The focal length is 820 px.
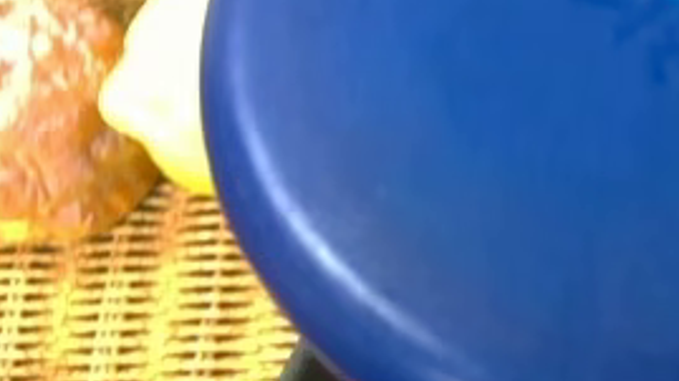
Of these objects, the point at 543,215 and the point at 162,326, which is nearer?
the point at 543,215

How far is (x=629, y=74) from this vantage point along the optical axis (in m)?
0.061

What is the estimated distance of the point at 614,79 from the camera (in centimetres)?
6.1

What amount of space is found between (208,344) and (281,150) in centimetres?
19.6

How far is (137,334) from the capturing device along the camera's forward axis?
25.7 centimetres

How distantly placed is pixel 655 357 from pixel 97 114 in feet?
0.716

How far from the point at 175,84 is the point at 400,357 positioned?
0.194m

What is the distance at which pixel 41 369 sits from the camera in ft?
0.841

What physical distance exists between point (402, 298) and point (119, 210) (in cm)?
22.3

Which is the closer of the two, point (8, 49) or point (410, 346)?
point (410, 346)

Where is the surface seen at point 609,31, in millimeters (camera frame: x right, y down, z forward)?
(21, -13, 63)

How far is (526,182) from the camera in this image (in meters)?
0.059

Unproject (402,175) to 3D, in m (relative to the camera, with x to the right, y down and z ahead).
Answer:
(0.005, -0.001, 0.061)

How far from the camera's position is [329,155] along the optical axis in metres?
0.063

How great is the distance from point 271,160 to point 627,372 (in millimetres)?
31

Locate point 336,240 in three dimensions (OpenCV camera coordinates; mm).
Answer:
(0, 4, 61)

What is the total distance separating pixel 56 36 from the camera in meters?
0.249

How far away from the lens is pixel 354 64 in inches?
2.60

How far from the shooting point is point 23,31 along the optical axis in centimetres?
24.7

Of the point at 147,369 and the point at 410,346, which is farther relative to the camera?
the point at 147,369
